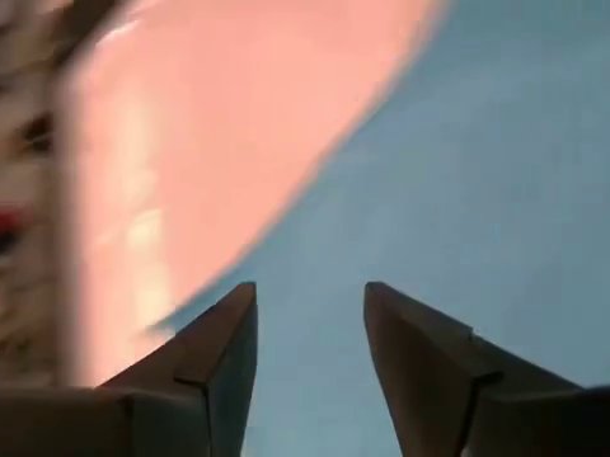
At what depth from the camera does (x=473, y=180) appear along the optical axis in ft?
0.659

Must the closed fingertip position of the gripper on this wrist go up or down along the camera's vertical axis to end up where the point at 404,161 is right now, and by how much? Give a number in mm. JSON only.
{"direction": "up", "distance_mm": 55}

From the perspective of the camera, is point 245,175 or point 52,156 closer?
point 245,175

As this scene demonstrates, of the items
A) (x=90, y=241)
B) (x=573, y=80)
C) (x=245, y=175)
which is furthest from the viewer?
(x=90, y=241)

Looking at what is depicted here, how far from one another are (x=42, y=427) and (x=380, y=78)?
0.237 m

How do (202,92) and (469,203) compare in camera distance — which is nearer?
(469,203)

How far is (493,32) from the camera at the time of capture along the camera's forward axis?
20.3cm

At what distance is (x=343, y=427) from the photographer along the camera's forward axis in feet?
0.713

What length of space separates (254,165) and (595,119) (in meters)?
0.188

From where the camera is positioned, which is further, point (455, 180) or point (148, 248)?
point (148, 248)

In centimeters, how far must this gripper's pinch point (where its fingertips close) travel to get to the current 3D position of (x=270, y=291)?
15.4

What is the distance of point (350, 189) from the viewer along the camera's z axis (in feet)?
0.781

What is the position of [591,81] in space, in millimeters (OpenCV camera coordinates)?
(120, -62, 179)

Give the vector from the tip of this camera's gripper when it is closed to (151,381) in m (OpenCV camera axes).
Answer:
(-0.025, 0.001, -0.054)

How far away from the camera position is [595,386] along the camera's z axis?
0.162 meters

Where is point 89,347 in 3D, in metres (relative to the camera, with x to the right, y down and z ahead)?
(-0.202, 0.111, 0.371)

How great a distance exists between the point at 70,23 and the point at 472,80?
0.467m

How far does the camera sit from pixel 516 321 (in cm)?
18.2

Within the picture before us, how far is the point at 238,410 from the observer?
0.251ft

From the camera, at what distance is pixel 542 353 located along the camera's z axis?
6.88 inches

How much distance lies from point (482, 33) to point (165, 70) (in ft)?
0.865

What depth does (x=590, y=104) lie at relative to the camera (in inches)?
7.03

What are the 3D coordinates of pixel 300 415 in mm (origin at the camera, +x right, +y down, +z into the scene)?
(-3, 107, 234)

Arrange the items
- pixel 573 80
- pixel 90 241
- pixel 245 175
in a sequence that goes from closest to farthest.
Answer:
pixel 573 80 < pixel 245 175 < pixel 90 241

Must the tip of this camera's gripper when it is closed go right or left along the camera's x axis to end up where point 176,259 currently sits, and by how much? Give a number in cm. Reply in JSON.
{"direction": "left", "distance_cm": 10.5}

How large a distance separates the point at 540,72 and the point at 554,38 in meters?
0.015

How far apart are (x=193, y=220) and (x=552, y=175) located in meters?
0.232
